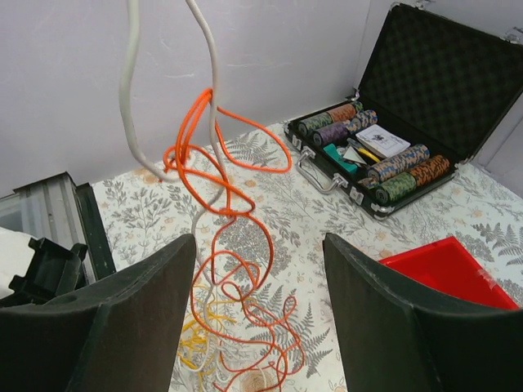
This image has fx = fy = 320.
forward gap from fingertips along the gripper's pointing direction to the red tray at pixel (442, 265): 5 inches
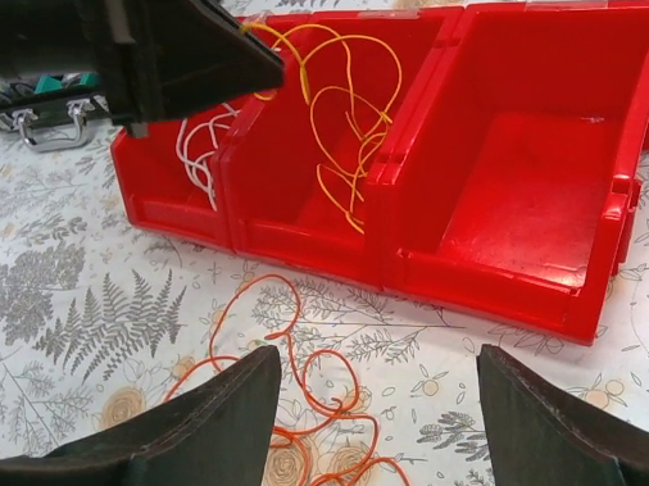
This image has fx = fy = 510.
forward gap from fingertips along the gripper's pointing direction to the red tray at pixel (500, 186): 7 inches
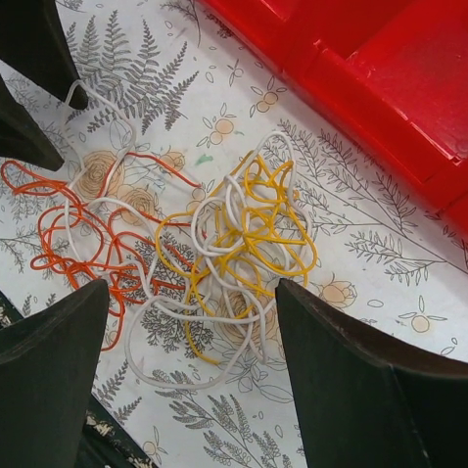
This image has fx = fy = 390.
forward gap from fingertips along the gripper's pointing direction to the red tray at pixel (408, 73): 6 inches
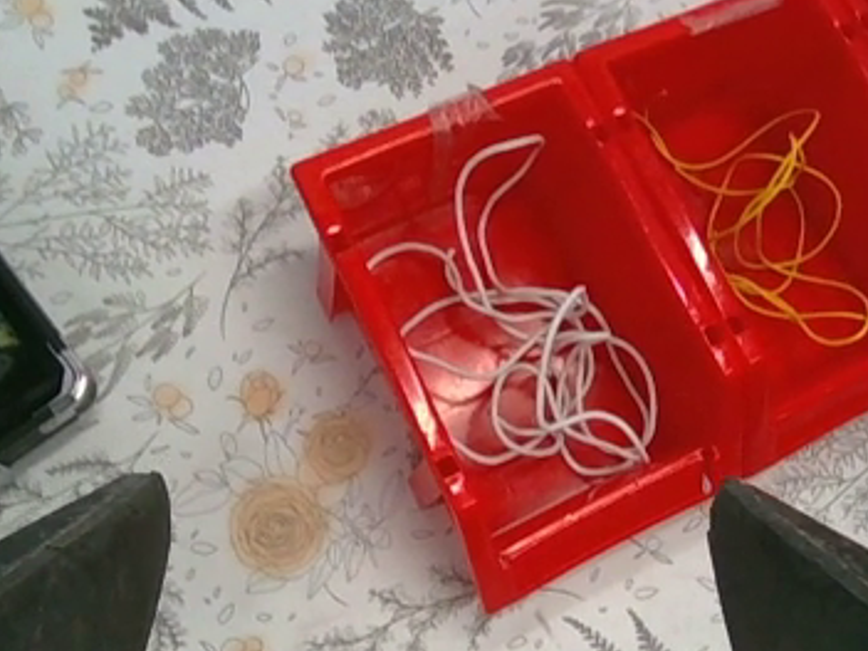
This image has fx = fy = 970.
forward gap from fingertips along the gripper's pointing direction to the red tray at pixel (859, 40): 11 inches
